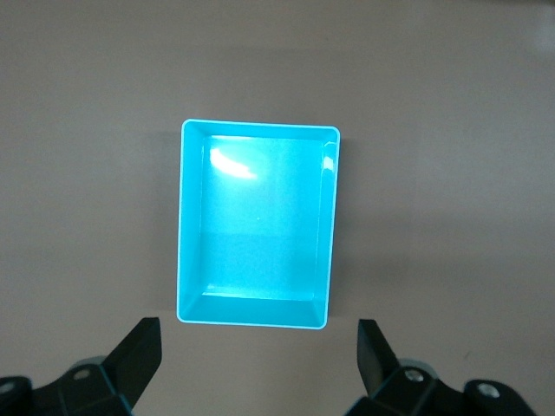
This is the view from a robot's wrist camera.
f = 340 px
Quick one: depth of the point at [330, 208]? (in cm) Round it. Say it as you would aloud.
fifty-four centimetres

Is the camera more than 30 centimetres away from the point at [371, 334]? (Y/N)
N

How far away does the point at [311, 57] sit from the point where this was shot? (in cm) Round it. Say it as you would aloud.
sixty centimetres

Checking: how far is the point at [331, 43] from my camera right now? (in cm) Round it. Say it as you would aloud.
fifty-nine centimetres

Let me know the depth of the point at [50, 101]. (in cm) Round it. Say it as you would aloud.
sixty centimetres

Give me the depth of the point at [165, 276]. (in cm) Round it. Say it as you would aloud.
sixty-three centimetres

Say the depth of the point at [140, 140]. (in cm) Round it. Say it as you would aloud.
sixty-one centimetres

